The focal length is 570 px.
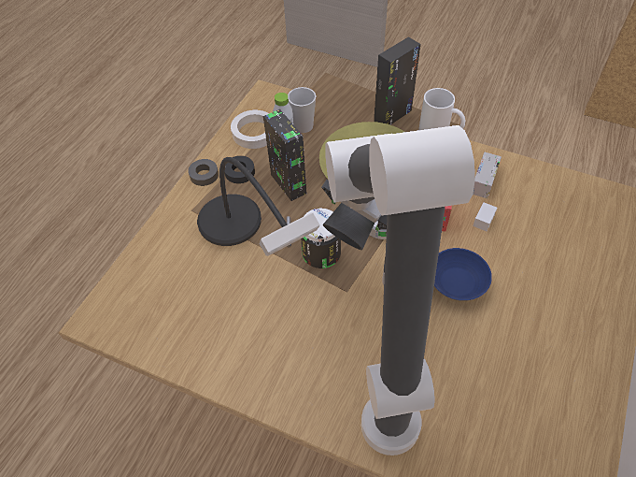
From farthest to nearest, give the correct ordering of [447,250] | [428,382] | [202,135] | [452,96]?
[202,135] > [452,96] > [447,250] > [428,382]

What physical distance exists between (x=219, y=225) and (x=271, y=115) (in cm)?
24.9

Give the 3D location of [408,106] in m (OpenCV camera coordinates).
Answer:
(0.219, -0.320, 1.382)

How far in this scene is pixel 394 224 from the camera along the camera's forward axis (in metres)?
0.565

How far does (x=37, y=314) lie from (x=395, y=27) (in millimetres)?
1960

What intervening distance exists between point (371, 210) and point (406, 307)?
24.1cm

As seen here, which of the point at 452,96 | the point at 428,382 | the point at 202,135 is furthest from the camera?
the point at 202,135

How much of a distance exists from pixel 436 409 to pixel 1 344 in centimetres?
142.1

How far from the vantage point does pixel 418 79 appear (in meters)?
2.466

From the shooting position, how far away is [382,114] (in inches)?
52.93

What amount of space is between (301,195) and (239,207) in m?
0.136

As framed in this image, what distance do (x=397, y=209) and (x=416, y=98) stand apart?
198.2 centimetres

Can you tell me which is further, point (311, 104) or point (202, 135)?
point (202, 135)

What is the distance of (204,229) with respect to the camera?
1180mm

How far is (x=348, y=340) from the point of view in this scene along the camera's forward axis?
1.042m

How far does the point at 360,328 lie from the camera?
105.6 centimetres

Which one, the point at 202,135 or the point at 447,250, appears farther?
the point at 202,135

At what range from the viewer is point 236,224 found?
3.894 feet

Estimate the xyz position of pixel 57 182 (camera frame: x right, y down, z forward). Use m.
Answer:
(-0.971, -0.207, 2.159)

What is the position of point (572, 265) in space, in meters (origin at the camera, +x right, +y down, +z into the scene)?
(0.511, 0.053, 1.127)

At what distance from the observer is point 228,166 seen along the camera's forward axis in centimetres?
128.4

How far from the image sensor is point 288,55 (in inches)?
101.83
